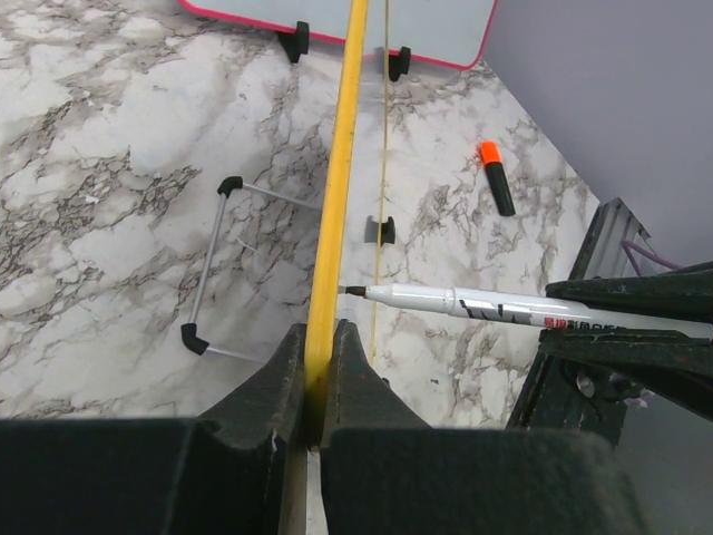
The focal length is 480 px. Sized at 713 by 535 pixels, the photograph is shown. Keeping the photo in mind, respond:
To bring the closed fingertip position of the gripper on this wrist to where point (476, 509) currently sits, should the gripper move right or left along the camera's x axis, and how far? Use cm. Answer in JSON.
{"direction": "right", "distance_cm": 1.8}

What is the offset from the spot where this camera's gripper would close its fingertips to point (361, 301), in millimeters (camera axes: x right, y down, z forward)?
(15, 11, 298)

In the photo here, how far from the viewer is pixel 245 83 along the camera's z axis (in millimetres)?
470

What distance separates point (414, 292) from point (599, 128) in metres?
0.76

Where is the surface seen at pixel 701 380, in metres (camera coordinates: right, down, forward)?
(0.110, 0.036, 0.154)

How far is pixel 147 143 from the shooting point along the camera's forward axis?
38.6 cm

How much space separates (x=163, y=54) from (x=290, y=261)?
0.22 m

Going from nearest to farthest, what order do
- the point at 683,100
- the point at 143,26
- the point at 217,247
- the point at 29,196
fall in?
1. the point at 29,196
2. the point at 217,247
3. the point at 143,26
4. the point at 683,100

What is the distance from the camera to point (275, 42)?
20.41 inches

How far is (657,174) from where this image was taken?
2.533 feet

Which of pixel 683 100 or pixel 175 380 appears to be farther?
pixel 683 100

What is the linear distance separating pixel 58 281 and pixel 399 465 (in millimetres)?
344

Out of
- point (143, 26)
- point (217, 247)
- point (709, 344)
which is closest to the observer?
point (709, 344)

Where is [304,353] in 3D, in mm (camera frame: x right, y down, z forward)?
(-12, 21, 114)

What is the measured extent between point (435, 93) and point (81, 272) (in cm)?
50.5

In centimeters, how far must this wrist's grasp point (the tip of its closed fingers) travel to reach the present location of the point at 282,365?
4.4

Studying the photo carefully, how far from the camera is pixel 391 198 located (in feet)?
1.72

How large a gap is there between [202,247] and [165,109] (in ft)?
0.43

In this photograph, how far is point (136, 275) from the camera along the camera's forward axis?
341 millimetres

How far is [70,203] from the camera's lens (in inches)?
13.17

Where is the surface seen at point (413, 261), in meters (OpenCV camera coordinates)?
(0.059, -0.006, 0.506)

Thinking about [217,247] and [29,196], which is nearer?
[29,196]

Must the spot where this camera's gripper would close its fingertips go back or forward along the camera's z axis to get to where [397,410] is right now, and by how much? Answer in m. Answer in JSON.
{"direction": "back", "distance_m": 0.066}

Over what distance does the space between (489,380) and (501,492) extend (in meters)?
0.49

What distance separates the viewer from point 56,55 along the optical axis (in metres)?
0.37

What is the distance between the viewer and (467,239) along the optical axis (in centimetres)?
57.0

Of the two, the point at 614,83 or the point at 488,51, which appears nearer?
the point at 614,83
